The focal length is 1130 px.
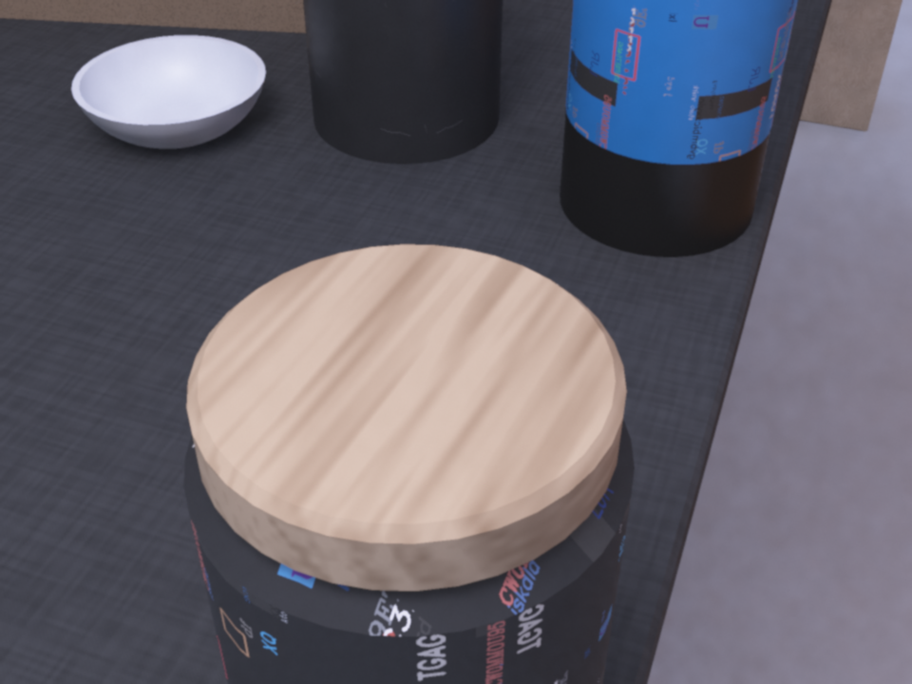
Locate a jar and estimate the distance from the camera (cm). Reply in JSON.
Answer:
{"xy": [409, 474], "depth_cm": 17.1}

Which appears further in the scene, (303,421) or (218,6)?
(218,6)

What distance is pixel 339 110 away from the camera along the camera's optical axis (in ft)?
1.522

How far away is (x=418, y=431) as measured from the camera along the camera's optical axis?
7.01 inches

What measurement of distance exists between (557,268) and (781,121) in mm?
152

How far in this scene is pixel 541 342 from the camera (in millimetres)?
195

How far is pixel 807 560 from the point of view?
1.150m

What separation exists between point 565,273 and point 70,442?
180 millimetres

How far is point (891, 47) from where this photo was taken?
2.040 m

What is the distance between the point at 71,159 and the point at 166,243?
3.13 inches

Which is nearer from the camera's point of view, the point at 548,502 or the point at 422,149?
the point at 548,502

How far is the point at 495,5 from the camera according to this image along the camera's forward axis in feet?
1.477

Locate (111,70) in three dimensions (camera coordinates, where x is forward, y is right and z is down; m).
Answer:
(0.495, -0.151, -0.119)

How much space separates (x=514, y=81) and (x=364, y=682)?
0.389 m

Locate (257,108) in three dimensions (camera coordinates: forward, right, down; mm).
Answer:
(505, -88, -104)

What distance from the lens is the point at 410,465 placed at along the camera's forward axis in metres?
0.173

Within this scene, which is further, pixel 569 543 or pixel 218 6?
pixel 218 6

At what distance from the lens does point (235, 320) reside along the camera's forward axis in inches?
7.83
